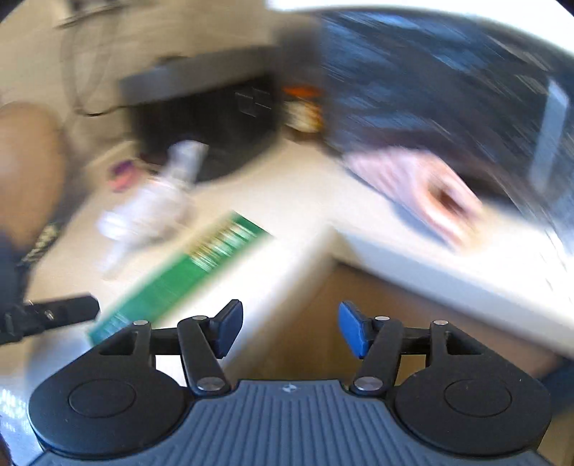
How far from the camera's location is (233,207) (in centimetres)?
39.8

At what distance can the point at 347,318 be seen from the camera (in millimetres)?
119

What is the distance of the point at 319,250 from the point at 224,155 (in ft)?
0.80

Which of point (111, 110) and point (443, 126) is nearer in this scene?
point (443, 126)

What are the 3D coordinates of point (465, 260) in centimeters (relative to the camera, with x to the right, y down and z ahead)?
(21.4, 2.3, 27.4)

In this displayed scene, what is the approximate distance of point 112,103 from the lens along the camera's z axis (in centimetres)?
51.4

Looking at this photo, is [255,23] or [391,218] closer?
[391,218]

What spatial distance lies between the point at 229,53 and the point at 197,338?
0.43 metres

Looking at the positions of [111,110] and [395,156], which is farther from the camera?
[111,110]

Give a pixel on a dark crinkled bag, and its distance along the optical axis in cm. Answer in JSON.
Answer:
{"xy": [448, 89], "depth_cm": 26.9}

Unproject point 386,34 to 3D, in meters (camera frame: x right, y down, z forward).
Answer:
(0.131, -0.281, 0.265)

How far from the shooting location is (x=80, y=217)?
44.8 cm

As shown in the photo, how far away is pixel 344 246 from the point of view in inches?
13.89

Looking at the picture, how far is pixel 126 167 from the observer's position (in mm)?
525

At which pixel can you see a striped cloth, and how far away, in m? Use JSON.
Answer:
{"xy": [412, 186], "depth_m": 0.305}

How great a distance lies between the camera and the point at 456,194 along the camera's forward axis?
0.30m

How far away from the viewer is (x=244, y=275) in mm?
293

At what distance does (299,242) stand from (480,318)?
0.886ft

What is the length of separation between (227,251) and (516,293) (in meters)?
0.35
